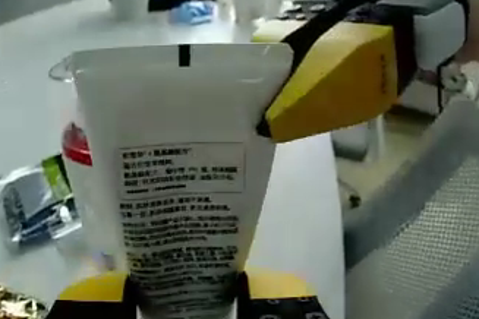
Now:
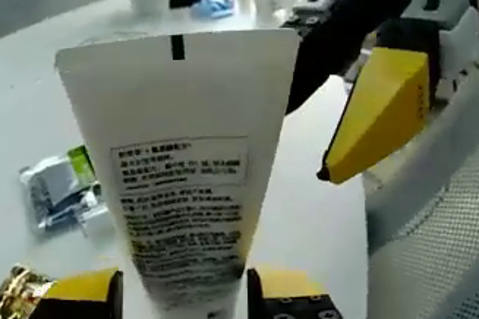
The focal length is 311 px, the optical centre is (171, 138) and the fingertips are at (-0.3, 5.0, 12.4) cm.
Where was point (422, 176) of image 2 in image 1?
[401, 195]
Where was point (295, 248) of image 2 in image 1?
[274, 260]
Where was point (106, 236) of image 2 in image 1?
[79, 254]
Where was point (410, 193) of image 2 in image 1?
[389, 214]
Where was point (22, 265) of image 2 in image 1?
out of view
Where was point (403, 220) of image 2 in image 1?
[380, 238]
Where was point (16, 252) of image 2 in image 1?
out of view
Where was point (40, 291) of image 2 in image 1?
[15, 310]
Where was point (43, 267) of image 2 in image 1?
[17, 284]
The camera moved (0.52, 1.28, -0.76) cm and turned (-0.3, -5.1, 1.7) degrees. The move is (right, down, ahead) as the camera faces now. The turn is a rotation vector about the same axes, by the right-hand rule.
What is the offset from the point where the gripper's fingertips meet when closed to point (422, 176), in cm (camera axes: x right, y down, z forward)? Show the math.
Match in image 1: (401, 195)
Lens distortion: too large to triangulate
Depth ≈ 18.9 cm
Right of the camera ≈ 20.3 cm
Down from the camera ≈ 3.1 cm
From the fingertips = (right, down, depth) − fingertips = (20.3, 3.1, 18.9) − (-0.3, 5.0, 12.4) = (20.6, -1.9, 6.5) cm
Between the fingers? no
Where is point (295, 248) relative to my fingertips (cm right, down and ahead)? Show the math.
Match in image 1: (274, 260)
Lens distortion: too large to triangulate
Depth ≈ 22.5 cm
Right of the camera ≈ 9.9 cm
Down from the camera ≈ 8.8 cm
From the fingertips = (right, down, depth) − fingertips = (9.9, 8.8, 22.5) − (-0.3, 5.0, 12.4) = (10.2, 3.8, 10.1) cm
Between the fingers? no
